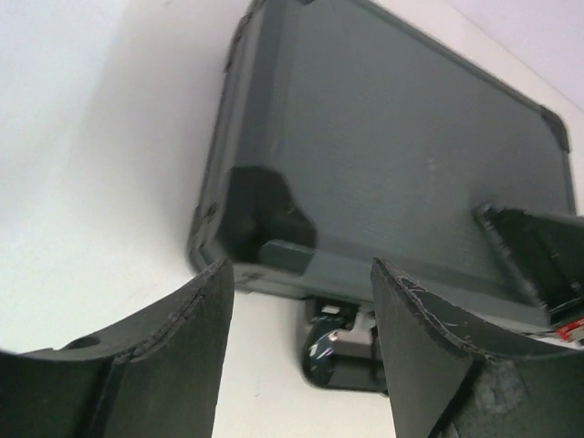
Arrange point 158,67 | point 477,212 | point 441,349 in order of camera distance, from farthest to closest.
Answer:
1. point 158,67
2. point 477,212
3. point 441,349

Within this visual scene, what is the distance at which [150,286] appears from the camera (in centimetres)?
25.7

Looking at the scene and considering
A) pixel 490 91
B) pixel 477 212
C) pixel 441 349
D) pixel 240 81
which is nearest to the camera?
pixel 441 349

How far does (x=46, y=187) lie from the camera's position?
0.802 feet

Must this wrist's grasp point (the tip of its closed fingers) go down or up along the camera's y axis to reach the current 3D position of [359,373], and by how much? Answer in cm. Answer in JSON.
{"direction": "down", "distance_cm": 9.6}

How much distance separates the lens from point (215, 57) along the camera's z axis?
0.33 m

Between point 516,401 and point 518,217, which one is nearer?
point 516,401

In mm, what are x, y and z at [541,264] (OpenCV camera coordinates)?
(160, 29, 243)

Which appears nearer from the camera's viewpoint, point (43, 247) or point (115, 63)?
point (43, 247)

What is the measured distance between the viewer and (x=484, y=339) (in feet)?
0.23

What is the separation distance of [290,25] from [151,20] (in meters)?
0.14

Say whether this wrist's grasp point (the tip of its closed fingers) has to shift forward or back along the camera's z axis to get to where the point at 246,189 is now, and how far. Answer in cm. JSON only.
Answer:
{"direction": "forward", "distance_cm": 4.0}

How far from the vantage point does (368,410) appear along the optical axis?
0.30 m

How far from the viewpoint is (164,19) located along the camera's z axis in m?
0.31

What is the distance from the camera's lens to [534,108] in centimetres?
35.1

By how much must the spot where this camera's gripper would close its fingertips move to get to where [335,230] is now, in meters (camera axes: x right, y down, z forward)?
(0.020, -0.012, 0.064)

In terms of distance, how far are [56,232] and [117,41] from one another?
0.15 meters

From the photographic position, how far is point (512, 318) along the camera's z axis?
263 mm

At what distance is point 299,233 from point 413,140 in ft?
0.39

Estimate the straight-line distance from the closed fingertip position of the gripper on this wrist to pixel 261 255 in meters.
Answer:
0.04

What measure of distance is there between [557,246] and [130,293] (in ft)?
0.88

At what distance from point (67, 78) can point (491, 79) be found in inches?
12.90

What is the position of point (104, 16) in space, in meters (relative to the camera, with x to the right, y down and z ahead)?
(-0.137, -0.148, 0.291)

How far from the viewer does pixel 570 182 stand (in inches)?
13.52

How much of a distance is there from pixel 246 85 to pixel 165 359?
0.576ft

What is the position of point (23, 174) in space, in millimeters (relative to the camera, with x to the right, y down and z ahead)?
(-162, -27, 241)
